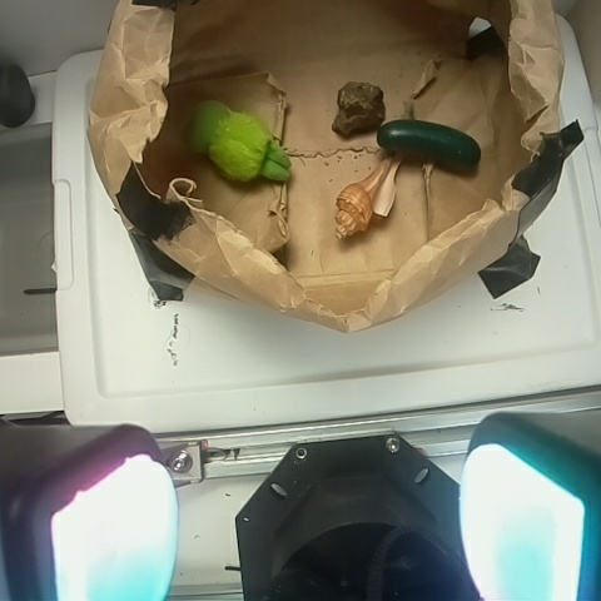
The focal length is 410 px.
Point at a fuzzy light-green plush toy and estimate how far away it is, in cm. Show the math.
Location: (238, 143)
Edge pixels: (191, 122), (288, 171)
Span in the image = √((288 - 191)² + (171 - 122)²) = 109 px
Real span ≈ 7.4 cm
Distance = focal length · real span / span in the image = 410 · 7.4 / 109 = 27.8 cm
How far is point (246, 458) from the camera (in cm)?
28.6
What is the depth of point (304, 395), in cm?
28.7
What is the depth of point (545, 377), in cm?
28.4
